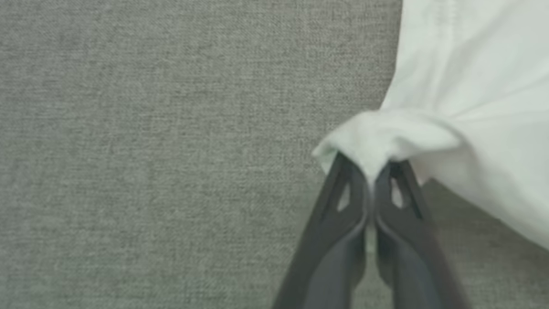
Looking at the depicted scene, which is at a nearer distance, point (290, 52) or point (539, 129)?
point (539, 129)

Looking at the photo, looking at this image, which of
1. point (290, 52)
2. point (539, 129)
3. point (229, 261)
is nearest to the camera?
point (539, 129)

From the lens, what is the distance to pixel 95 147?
0.154 m

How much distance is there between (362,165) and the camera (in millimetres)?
87

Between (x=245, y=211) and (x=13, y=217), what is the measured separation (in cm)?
7.0

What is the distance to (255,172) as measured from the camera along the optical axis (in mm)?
144

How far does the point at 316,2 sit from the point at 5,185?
4.71 inches

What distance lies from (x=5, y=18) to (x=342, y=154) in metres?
0.153

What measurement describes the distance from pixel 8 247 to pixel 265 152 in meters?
0.080

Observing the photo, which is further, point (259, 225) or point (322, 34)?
point (322, 34)

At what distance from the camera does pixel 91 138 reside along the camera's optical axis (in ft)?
0.509

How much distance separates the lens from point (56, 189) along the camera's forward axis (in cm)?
15.0

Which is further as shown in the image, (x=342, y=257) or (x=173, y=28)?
(x=173, y=28)

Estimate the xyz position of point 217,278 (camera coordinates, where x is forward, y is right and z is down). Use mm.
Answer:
(135, -16, 35)

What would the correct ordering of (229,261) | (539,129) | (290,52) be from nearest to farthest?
(539,129), (229,261), (290,52)

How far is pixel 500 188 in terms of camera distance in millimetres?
98

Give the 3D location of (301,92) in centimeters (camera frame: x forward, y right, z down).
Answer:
(15.1, 0.9, -2.1)

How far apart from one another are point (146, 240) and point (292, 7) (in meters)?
0.095

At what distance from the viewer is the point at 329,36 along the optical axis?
0.158 m

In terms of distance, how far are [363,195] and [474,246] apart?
65 mm

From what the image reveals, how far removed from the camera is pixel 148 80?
0.526 ft

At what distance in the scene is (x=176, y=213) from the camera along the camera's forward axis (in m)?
0.143

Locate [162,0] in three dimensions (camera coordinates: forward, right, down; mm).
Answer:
(174, -42, -59)
